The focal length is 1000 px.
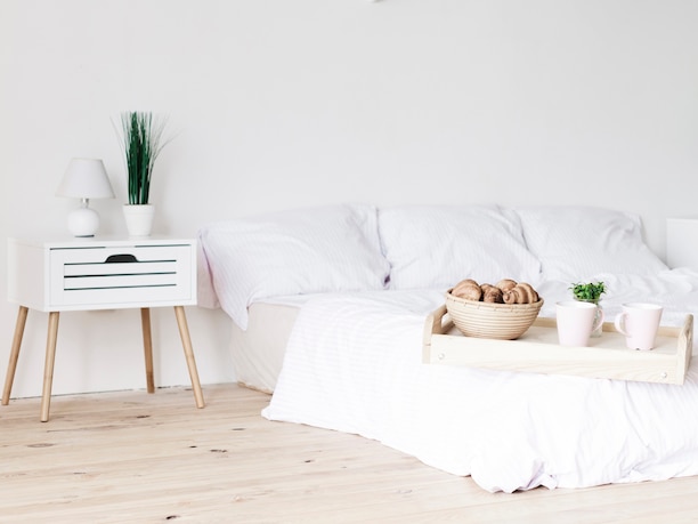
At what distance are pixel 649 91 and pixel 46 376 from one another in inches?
118

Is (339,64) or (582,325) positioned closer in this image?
(582,325)

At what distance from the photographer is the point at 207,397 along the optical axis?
11.5 ft

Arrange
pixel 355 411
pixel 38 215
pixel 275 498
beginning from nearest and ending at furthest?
pixel 275 498 < pixel 355 411 < pixel 38 215

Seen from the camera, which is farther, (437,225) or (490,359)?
(437,225)

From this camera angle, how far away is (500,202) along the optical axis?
14.0ft

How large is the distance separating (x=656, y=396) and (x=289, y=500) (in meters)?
0.93

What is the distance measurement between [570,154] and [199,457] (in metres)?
2.44

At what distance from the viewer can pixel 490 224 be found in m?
4.01

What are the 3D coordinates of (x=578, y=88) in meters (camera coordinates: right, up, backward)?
(1.02, 0.77, -4.43)

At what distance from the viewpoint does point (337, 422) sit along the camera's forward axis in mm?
2982

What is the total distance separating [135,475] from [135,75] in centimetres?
164

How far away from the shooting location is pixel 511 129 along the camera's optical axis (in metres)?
4.29

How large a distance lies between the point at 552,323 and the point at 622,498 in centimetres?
56

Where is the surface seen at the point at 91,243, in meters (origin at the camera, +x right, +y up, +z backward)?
(-0.81, 0.06, -3.16)

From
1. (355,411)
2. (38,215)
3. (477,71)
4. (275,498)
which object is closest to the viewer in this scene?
(275,498)

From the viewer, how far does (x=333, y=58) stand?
3920mm

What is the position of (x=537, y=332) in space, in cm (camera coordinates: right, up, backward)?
(50, -19, -263)

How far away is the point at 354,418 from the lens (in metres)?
2.94

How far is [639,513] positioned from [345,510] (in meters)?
0.65

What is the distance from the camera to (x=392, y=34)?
403 centimetres

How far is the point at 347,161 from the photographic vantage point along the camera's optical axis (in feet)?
13.0

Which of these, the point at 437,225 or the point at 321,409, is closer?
the point at 321,409
